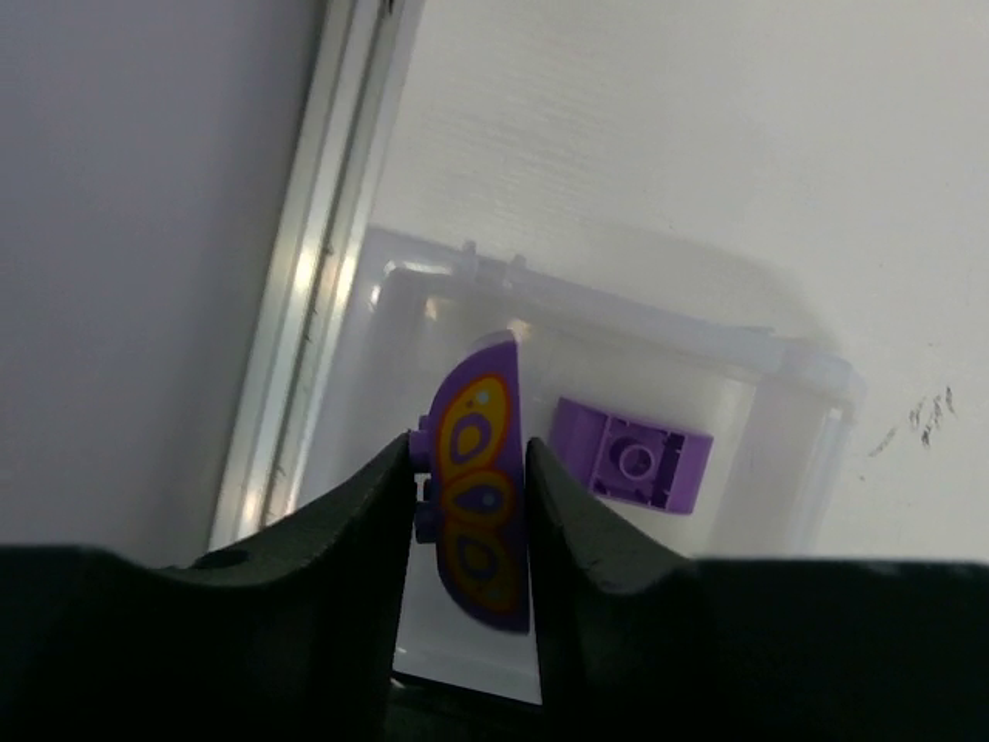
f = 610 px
**Question:** If the purple wing-shaped lego at (x=482, y=479) gets picked up only if it is not closer to the camera than the purple brick at (x=634, y=459), does the purple wing-shaped lego at (x=482, y=479) get picked up?
**Answer:** no

**Question:** If I'm facing the camera, should I look to my right or left of the purple wing-shaped lego at (x=482, y=479) to find the purple brick at (x=634, y=459)?
**Answer:** left

**Question:** When rendering a z-buffer whose values increase with distance from the camera, which has the larger value, the purple brick at (x=634, y=459) or the purple wing-shaped lego at (x=482, y=479)?
**Answer:** the purple brick

**Question:** Going to the purple brick at (x=634, y=459) after the purple wing-shaped lego at (x=482, y=479), would the gripper head left or right?
**Answer:** right

